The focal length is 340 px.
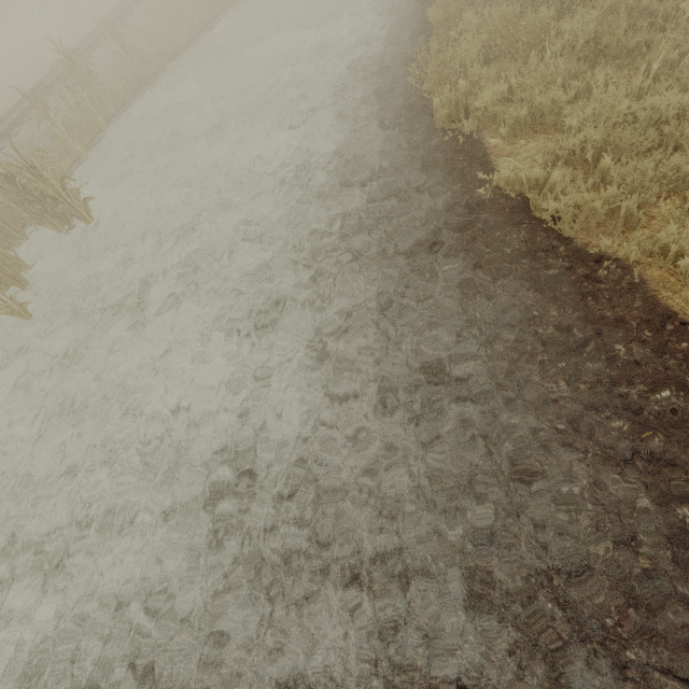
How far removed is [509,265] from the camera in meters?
3.68

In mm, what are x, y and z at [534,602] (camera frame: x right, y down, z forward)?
(1287, 1747, 2334)

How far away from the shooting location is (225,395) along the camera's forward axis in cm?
417

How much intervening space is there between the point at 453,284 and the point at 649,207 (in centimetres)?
201

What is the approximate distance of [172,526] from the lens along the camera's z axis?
3.55 metres

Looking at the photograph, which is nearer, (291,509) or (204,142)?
(291,509)

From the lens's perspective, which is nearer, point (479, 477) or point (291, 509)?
point (479, 477)

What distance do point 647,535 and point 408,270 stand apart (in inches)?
122

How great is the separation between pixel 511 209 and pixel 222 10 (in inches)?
683

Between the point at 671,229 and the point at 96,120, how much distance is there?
14.4 metres

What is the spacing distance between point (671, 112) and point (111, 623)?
7.40 m

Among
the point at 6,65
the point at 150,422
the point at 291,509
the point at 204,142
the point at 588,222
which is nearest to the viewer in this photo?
the point at 291,509

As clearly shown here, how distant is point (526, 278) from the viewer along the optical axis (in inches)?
139

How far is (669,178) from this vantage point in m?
3.23

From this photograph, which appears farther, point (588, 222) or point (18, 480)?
point (18, 480)

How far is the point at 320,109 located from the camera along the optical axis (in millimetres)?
7066

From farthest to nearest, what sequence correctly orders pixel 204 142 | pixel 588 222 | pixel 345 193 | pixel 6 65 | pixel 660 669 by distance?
pixel 6 65
pixel 204 142
pixel 345 193
pixel 588 222
pixel 660 669

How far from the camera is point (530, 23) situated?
470 cm

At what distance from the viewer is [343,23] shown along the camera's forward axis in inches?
361

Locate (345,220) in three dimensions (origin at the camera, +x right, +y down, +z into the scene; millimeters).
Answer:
(8, -1809, 5012)

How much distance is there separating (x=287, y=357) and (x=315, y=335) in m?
0.43

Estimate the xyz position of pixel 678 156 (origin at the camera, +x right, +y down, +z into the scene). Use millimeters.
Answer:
(3140, -1765, 3236)

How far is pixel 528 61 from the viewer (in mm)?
4902
